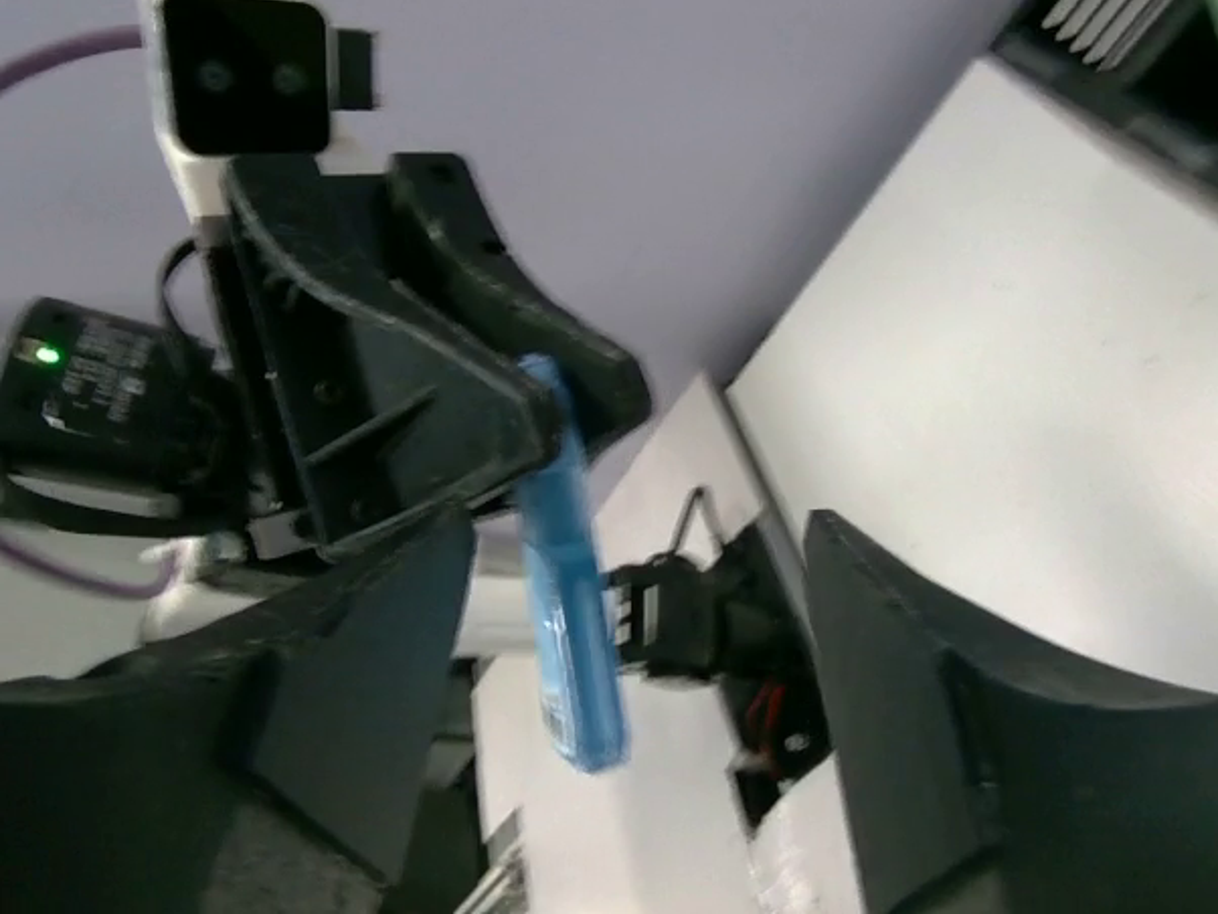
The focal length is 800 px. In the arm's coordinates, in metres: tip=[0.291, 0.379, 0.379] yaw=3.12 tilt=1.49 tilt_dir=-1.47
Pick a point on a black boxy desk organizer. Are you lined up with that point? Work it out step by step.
Black boxy desk organizer: pixel (1154, 100)
Where the gripper would land, going straight down: (633, 524)
Gap right in the picture ≈ 0.059 m
Gap up in the picture ≈ 0.237 m
Picture right, in the arm's axes = (cos(yaw), sin(yaw)) = (cos(3.12), sin(3.12)) = (-1.000, 0.022)
Picture up, in the arm's axes = (-sin(yaw), cos(yaw)) = (-0.022, -1.000)
Move = gap right × picture right + gap up × picture up = 0.059 × (-1.000, 0.022) + 0.237 × (-0.022, -1.000) = (-0.064, -0.236) m
Goal = tip + move = (0.291, 0.379) + (-0.064, -0.236) = (0.227, 0.143) m
Distance to move = √((-0.064)² + (-0.236)²) = 0.245 m
Lined up (within 0.02 m)? 0.245 ≥ 0.02, so no
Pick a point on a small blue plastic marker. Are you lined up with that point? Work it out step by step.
Small blue plastic marker: pixel (581, 702)
Where the gripper would land, going straight down: (633, 524)
Gap right in the picture ≈ -0.018 m
Gap up in the picture ≈ -0.029 m
Picture right, in the arm's axes = (cos(yaw), sin(yaw)) = (cos(3.12), sin(3.12)) = (-1.000, 0.022)
Picture up, in the arm's axes = (-sin(yaw), cos(yaw)) = (-0.022, -1.000)
Move = gap right × picture right + gap up × picture up = -0.018 × (-1.000, 0.022) + (-0.029) × (-0.022, -1.000) = (0.019, 0.029) m
Goal = tip + move = (0.291, 0.379) + (0.019, 0.029) = (0.310, 0.408) m
Distance to move = √(0.019² + 0.029²) = 0.035 m
Lined up (within 0.02 m)? 0.035 ≥ 0.02, so no
